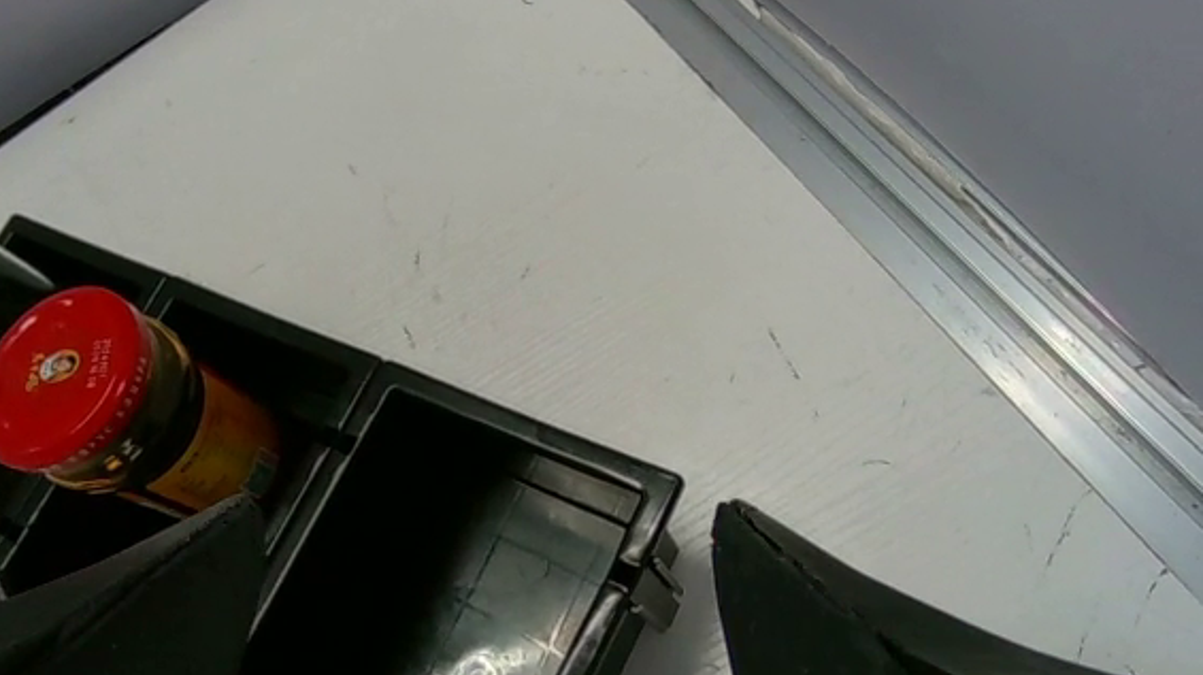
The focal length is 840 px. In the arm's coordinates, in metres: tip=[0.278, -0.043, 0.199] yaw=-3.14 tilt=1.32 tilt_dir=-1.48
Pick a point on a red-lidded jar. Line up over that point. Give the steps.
Red-lidded jar: pixel (92, 397)
Where the gripper would land: (627, 628)
Error right in the picture ≈ -0.154 m
Error up in the picture ≈ 0.068 m
Picture right, in the arm's axes = (cos(yaw), sin(yaw)) = (cos(-3.14), sin(-3.14)) = (-1.000, -0.002)
Picture up, in the arm's axes = (-sin(yaw), cos(yaw)) = (0.002, -1.000)
Move = error right × picture right + error up × picture up = -0.154 × (-1.000, -0.002) + 0.068 × (0.002, -1.000) = (0.154, -0.068) m
Goal = tip + move = (0.278, -0.043) + (0.154, -0.068) = (0.432, -0.111) m
Distance to move = √(0.154² + (-0.068)²) = 0.168 m
Lined up to begin with (within 0.02 m)? 0.168 ≥ 0.02, so no
